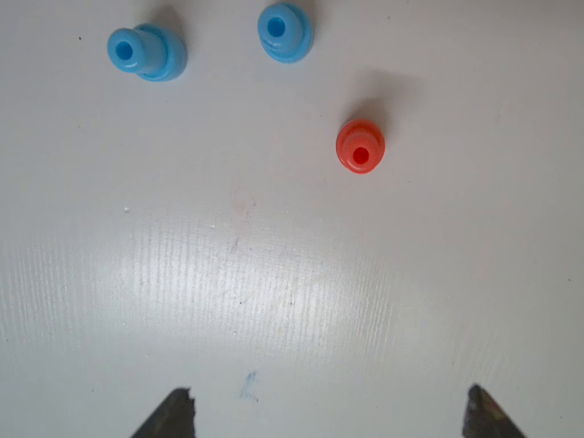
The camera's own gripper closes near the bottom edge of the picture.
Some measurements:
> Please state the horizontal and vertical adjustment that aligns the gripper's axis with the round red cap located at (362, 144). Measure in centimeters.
1.5 right and 2.7 up
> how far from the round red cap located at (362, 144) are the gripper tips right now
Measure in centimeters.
11.7
